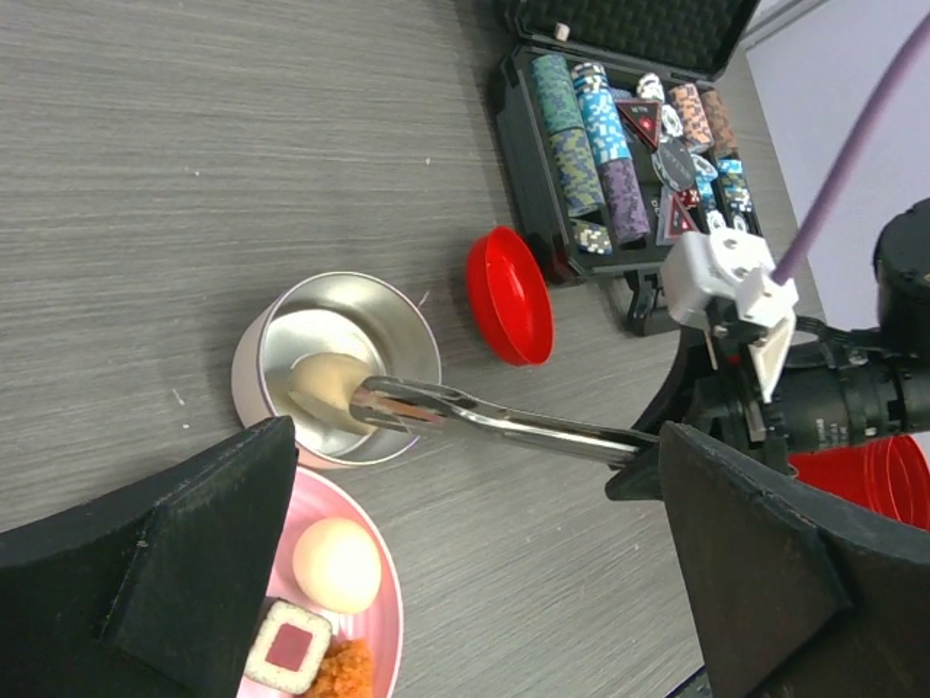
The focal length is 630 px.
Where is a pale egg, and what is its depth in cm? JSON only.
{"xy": [337, 563], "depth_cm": 35.8}
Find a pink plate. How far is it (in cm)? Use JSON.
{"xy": [320, 502], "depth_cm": 37.9}
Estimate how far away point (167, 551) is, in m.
0.089
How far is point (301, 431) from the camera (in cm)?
38.0
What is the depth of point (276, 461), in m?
0.136
